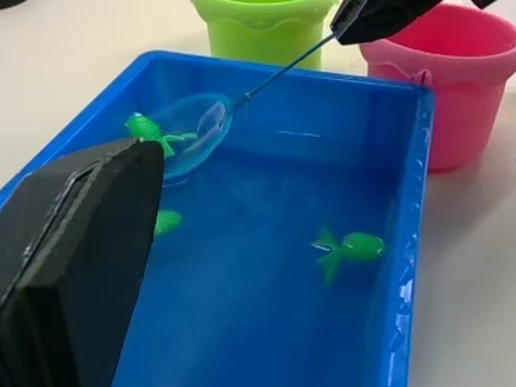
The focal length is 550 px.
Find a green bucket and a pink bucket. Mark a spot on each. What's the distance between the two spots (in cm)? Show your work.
Green bucket: at (264, 8), depth ~ 36.1 cm
Pink bucket: at (464, 65), depth ~ 29.3 cm
Gap in the image plane ~ 12.3 cm
Depth gap = 36.1 - 29.3 = 6.8 cm
Distance = sqrt(gap in the image plane**2 + depth gap**2) = sqrt(12.3**2 + 6.8**2) = 14.1 cm
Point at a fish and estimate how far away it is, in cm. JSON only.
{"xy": [360, 248], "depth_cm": 29.1}
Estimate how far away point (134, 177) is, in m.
0.081
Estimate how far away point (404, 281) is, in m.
0.209
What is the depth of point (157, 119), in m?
0.348
